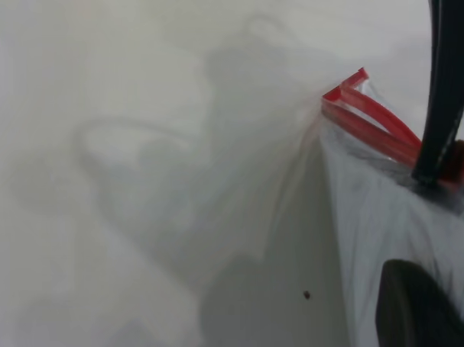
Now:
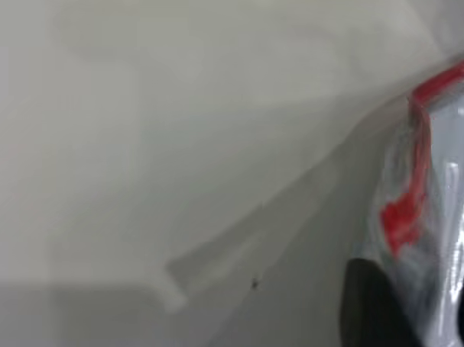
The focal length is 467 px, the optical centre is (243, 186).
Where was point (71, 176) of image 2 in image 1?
out of view
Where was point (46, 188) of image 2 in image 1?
out of view
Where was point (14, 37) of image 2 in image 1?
out of view
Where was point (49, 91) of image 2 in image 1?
out of view
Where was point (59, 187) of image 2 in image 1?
out of view
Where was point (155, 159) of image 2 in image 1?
out of view
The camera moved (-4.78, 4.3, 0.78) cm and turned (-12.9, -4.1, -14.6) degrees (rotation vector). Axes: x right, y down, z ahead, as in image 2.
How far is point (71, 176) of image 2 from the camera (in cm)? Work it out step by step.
Match in image 1: out of view, so can't triangulate
Depth by eye: about 17.9 cm
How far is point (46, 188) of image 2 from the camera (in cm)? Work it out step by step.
Match in image 1: out of view, so can't triangulate
Depth by eye: about 17.4 cm
